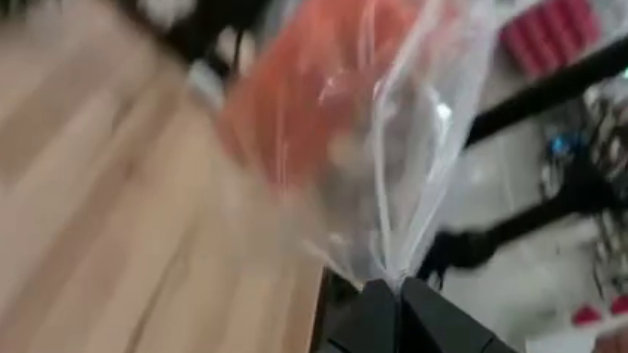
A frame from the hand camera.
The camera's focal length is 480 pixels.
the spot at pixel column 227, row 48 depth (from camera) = 31 inches
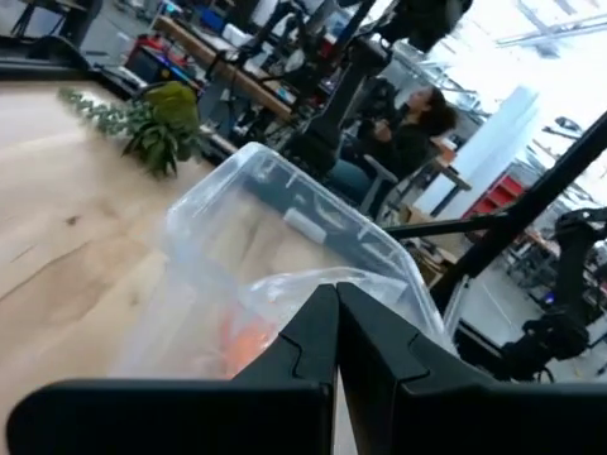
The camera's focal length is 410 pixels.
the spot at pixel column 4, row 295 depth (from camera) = 11 inches
